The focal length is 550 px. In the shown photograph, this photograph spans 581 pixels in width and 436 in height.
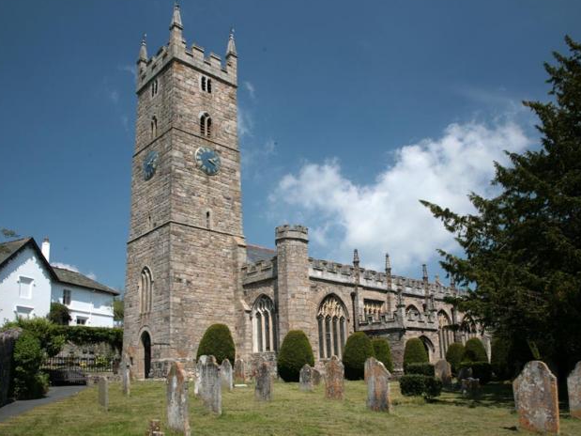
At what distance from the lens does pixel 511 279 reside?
1462cm

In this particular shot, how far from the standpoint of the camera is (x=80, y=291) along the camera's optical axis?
143 ft

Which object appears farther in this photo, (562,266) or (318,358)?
(318,358)

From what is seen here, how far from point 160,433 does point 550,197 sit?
11564 mm

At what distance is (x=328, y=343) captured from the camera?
2954cm

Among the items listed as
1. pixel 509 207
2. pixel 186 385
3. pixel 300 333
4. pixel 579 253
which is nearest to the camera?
pixel 186 385

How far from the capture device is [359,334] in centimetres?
2645

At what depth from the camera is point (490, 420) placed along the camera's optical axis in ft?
39.5

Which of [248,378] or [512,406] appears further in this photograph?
[248,378]

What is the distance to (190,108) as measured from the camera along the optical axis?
31.1 m

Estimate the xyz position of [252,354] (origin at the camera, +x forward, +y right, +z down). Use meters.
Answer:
(28.54, -1.99, 7.04)

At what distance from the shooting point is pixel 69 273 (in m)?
44.4

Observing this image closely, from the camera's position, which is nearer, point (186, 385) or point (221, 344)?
point (186, 385)

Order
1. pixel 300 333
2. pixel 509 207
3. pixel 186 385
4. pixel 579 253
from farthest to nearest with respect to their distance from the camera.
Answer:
pixel 300 333, pixel 509 207, pixel 579 253, pixel 186 385

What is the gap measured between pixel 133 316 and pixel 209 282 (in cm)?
455

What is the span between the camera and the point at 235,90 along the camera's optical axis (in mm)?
34146

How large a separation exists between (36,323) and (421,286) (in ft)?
77.2

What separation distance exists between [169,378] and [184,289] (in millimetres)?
16773

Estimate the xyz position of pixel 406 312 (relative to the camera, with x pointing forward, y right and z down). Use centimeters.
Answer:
(3102, 651, 528)

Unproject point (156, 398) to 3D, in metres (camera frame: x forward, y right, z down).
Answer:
(16.47, -4.00, 5.38)

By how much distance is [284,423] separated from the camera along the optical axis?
445 inches

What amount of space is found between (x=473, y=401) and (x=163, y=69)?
80.1 ft

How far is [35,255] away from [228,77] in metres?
18.5
